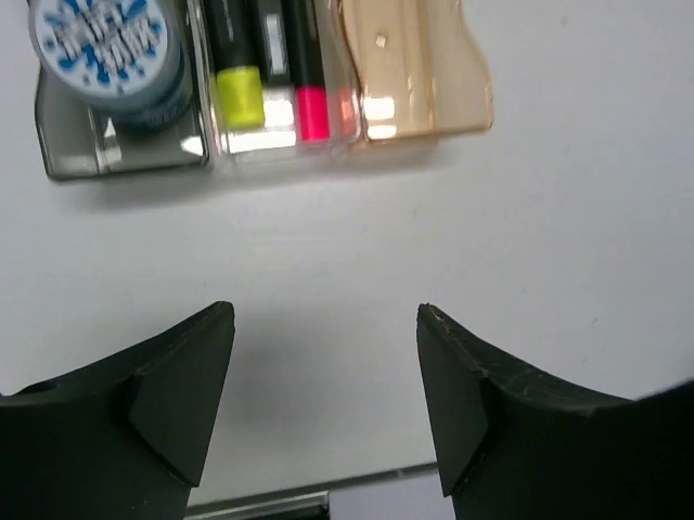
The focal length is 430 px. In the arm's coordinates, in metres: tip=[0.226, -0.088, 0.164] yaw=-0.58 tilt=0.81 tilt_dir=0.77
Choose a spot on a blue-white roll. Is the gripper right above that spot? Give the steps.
Blue-white roll: at (116, 51)
Going straight down, the gripper lands at: (283, 267)
Offset right in the picture ~ -0.085 m
Offset up in the picture ~ 0.114 m
Picture right, in the arm's axes = (cos(yaw), sin(yaw)) = (cos(-0.58), sin(-0.58)) = (0.836, -0.548)
Picture up, in the arm's axes = (-sin(yaw), cos(yaw)) = (0.548, 0.836)
Move = offset right * picture right + offset up * picture up = -0.085 * (0.836, -0.548) + 0.114 * (0.548, 0.836) = (-0.009, 0.142) m
New position = tip + move = (0.226, -0.088) + (-0.009, 0.142) = (0.217, 0.054) m
Length of the move = sqrt((-0.009)**2 + 0.142**2) = 0.142 m
Lined up (within 0.02 m)? 0.142 >= 0.02, so no
